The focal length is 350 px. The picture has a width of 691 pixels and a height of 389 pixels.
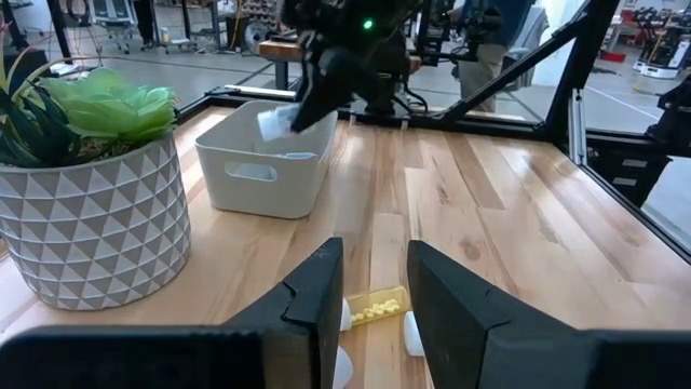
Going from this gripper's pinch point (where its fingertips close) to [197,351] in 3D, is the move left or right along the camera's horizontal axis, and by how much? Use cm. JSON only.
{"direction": "left", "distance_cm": 2.5}

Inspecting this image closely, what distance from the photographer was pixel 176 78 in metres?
3.606

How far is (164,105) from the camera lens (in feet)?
0.899

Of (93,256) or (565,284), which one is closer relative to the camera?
(93,256)

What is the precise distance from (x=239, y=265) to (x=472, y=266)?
0.242 m

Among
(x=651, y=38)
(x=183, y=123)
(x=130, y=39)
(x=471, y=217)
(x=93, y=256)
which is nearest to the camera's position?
(x=93, y=256)

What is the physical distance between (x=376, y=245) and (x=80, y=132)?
0.282 meters

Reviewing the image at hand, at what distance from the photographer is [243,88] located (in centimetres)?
83.6

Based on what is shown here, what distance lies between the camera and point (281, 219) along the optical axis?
16.40 inches

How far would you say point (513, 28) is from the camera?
1605 mm

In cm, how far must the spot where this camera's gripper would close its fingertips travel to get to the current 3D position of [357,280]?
24.4

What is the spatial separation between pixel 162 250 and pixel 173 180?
0.195 feet

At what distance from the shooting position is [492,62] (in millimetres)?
1653

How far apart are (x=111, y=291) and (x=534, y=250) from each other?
0.425 meters

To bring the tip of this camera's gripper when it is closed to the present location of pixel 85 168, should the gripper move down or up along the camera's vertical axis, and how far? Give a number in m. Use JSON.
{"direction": "up", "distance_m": 0.039}

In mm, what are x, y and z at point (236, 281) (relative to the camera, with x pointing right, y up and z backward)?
(-104, -78, -326)

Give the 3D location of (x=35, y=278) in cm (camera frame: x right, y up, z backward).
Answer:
(-23.8, -6.1, -26.3)

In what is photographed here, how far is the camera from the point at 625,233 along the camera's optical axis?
1.451 ft

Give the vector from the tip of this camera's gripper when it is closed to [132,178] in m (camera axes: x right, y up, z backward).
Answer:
(-0.167, 0.033, -0.143)

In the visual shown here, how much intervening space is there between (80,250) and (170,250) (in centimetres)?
6.5

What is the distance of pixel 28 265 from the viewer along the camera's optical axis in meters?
0.257

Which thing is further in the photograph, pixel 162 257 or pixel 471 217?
pixel 471 217

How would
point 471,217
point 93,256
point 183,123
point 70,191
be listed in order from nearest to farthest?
point 70,191
point 93,256
point 471,217
point 183,123

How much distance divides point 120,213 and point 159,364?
26.5 centimetres

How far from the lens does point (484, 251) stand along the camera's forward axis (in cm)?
39.5

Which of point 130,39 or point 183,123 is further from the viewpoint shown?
point 130,39

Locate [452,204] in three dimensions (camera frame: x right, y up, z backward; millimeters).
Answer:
(143, -9, -478)
